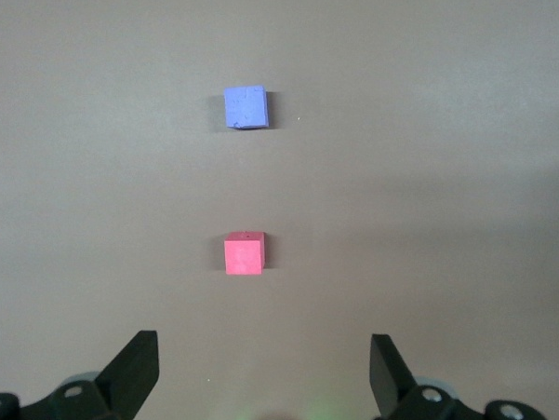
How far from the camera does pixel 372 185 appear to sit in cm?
62.6

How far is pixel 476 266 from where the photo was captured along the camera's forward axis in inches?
25.25

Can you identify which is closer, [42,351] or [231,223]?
[231,223]

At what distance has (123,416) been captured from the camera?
12.2 cm

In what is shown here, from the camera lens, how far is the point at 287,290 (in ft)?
2.190

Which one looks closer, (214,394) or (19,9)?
(19,9)

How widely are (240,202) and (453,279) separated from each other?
1.353ft

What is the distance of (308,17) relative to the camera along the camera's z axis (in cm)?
58.4

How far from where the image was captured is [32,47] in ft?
2.015

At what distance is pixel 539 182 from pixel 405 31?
13.59 inches

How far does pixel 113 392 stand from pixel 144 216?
57.6 cm

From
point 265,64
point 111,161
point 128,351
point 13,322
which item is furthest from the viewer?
point 13,322

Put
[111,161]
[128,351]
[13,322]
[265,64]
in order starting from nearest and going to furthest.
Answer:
1. [128,351]
2. [265,64]
3. [111,161]
4. [13,322]

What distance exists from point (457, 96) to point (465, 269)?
11.98 inches

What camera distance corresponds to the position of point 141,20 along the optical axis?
59.8 cm

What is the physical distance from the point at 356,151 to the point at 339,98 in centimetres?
9.3

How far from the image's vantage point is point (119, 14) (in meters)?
0.598

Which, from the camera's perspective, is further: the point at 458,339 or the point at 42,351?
the point at 42,351

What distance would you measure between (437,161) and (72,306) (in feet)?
2.391

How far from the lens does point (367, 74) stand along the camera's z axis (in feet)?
1.950

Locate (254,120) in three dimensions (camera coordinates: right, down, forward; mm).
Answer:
(-39, -138, 561)

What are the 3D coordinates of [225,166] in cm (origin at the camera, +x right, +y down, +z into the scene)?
(-9.4, -7.6, 63.3)

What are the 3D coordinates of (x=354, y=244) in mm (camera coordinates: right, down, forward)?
(136, 62, 646)
